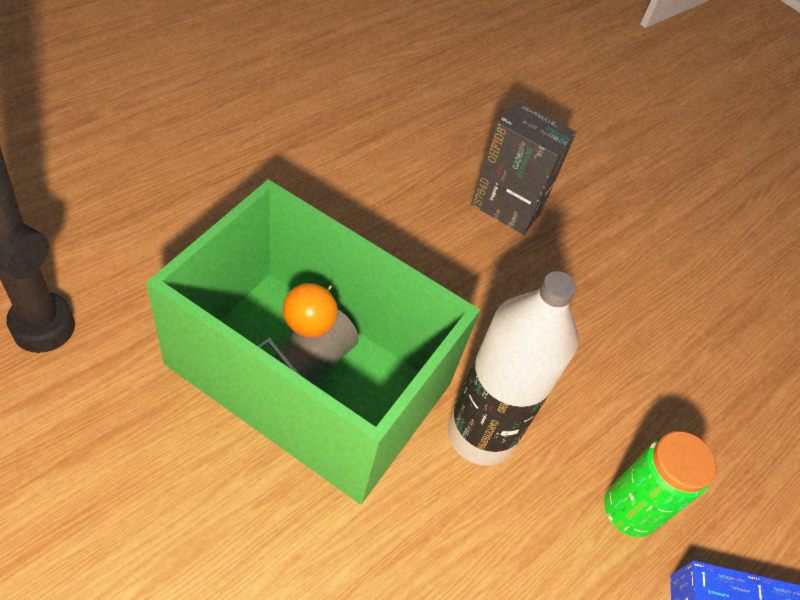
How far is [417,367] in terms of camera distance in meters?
0.969

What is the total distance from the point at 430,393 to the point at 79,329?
449 mm

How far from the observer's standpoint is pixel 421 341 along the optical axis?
0.924 metres

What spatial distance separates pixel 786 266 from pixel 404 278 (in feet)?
2.247

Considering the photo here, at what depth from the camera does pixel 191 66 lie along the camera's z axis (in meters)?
1.256

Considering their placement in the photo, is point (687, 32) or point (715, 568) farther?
point (687, 32)

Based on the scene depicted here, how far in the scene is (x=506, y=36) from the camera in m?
1.433

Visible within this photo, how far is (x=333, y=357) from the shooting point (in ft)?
2.987

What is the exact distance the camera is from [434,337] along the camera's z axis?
902 millimetres

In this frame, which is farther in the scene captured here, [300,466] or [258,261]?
[258,261]

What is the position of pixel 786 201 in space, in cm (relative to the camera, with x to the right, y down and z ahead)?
(65.3, -16.6, 127.3)

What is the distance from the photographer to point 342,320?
916mm

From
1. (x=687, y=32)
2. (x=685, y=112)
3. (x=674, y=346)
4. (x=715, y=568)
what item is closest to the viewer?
(x=715, y=568)

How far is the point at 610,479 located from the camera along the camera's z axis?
926 mm

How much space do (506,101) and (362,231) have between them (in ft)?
1.345

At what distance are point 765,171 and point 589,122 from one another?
0.316 metres

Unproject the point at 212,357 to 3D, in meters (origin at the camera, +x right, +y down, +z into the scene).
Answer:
(-0.205, 0.063, 0.825)
